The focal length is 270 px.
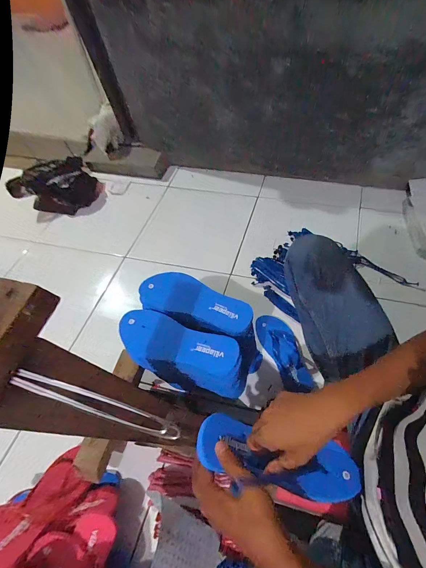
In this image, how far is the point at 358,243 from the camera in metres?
0.98

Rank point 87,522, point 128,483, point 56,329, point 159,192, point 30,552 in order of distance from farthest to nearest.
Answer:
point 159,192 → point 56,329 → point 128,483 → point 87,522 → point 30,552

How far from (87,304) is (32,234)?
386mm

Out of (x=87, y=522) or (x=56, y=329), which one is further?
(x=56, y=329)

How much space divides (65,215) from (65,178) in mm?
136

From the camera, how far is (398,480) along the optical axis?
0.24 meters

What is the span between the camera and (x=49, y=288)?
1.09m

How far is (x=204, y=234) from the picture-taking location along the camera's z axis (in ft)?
4.29

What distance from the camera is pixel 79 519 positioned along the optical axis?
0.53 metres

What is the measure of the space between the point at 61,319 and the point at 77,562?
0.73 metres

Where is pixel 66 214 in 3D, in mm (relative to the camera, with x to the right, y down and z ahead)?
(-543, -262, 1185)

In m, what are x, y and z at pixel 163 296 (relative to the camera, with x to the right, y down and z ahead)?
(-0.091, 0.027, 0.573)

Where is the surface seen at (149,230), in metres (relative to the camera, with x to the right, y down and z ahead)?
(-0.256, -0.231, 1.289)

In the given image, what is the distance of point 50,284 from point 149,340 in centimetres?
71.5

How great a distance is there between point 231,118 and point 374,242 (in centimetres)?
66.1

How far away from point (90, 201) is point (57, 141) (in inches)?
18.92

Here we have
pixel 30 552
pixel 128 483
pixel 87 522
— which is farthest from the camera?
pixel 128 483

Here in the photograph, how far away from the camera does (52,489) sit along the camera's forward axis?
22.19 inches

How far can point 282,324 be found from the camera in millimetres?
730

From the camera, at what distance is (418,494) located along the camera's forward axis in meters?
0.21

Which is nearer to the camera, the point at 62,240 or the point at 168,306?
the point at 168,306

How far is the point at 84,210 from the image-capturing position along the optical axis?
1.19 meters

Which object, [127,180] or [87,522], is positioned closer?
[87,522]
